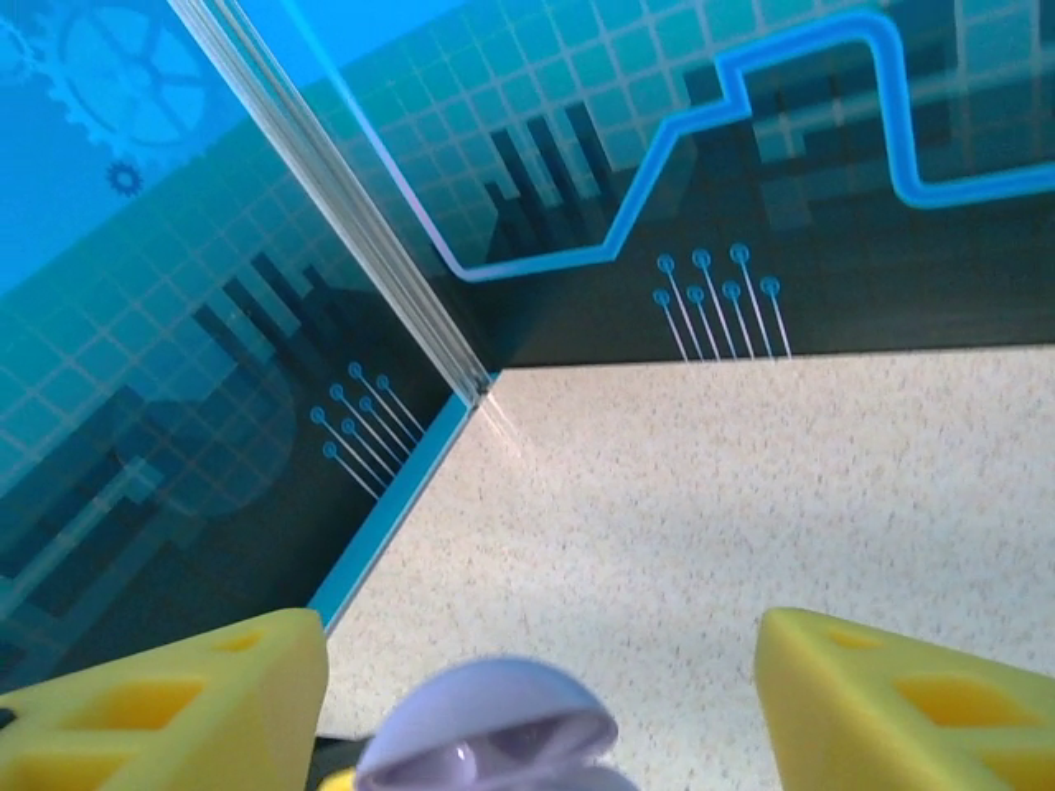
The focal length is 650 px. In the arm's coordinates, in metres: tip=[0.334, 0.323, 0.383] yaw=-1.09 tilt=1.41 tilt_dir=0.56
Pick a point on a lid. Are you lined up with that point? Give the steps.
Lid: at (485, 724)
Spot straight below the gripper: (604, 716)
Offset right in the image ≈ -0.021 m
Offset up in the image ≈ 0.002 m
Image right, in the arm's axes = (cos(yaw), sin(yaw)) = (cos(-1.09), sin(-1.09)) = (0.462, -0.887)
Image up, in the arm's axes = (-sin(yaw), cos(yaw)) = (0.887, 0.462)
Move = offset right * image right + offset up * image up = -0.021 * (0.462, -0.887) + 0.002 * (0.887, 0.462) = (-0.008, 0.020) m
Target = tip + move = (0.334, 0.323) + (-0.008, 0.020) = (0.326, 0.343) m
Length of the move = sqrt((-0.008)^2 + 0.020^2) = 0.022 m
Lined up (within 0.02 m)? 0.022 >= 0.02, so no
